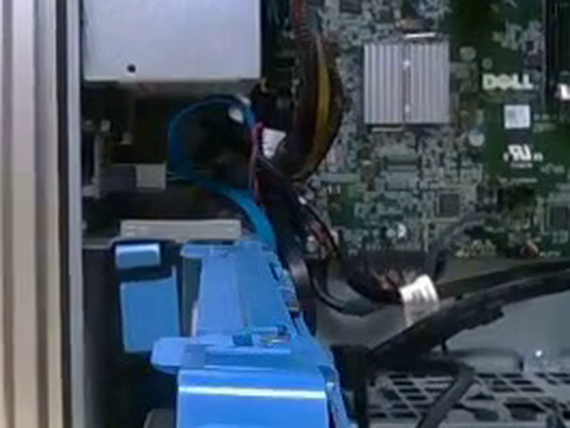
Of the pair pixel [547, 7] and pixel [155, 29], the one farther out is pixel [547, 7].
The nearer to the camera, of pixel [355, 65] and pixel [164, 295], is pixel [164, 295].
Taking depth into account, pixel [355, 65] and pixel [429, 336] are 18.6 cm apart.
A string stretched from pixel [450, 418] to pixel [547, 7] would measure 21.4 cm.
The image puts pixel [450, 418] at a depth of 39.6 cm.
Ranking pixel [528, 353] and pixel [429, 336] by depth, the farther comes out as pixel [528, 353].
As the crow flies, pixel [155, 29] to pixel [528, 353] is 29.4 cm.
